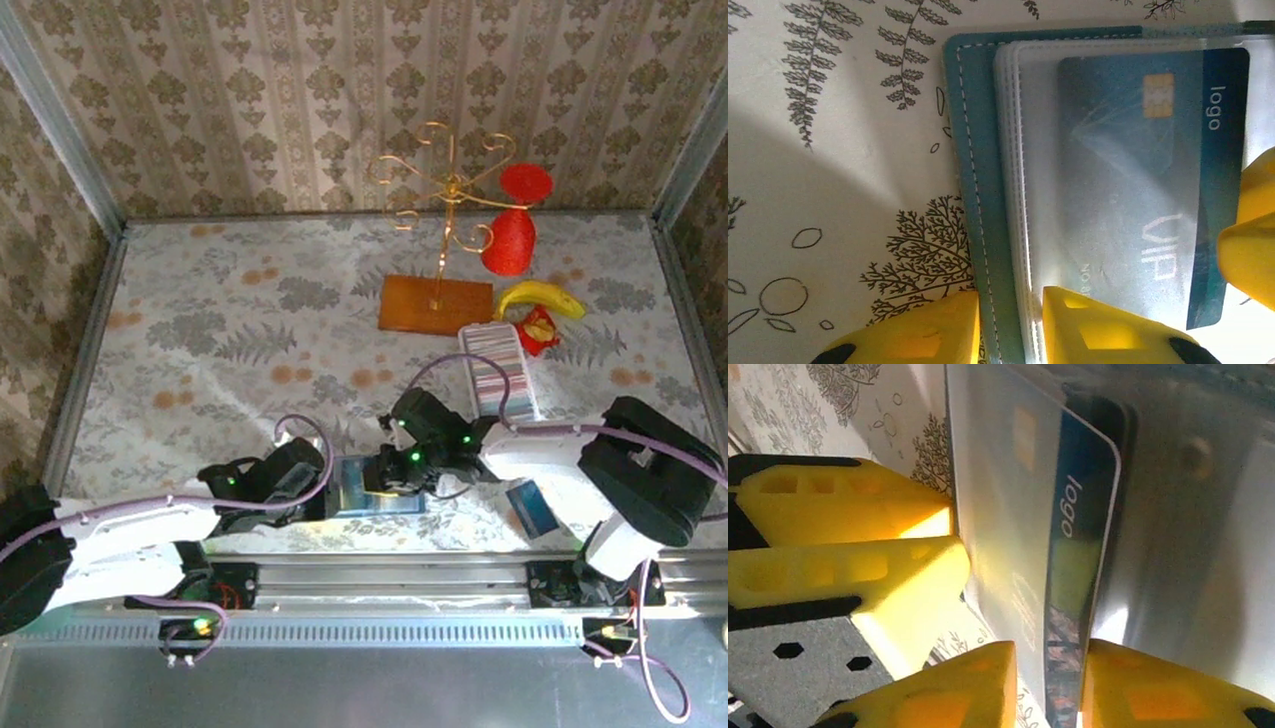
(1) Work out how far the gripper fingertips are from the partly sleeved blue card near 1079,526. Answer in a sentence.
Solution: The distance from the fingertips to the partly sleeved blue card near 1079,526 is 3.0 cm.
